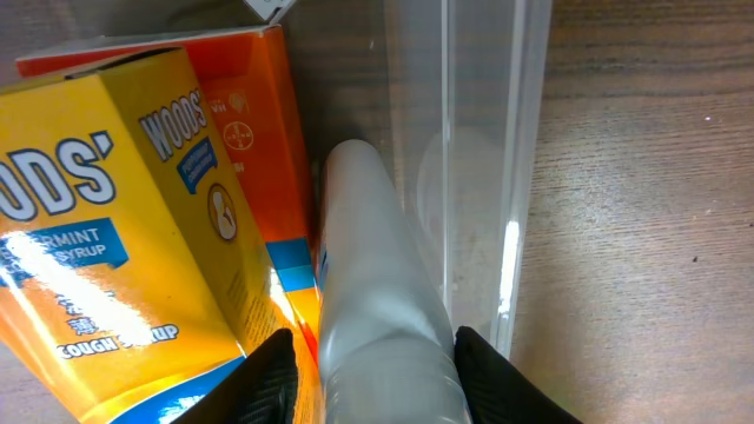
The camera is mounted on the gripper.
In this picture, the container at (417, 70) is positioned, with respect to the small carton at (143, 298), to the right.
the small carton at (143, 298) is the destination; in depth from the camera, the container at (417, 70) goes closer
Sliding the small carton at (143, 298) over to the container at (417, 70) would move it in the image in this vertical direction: up.
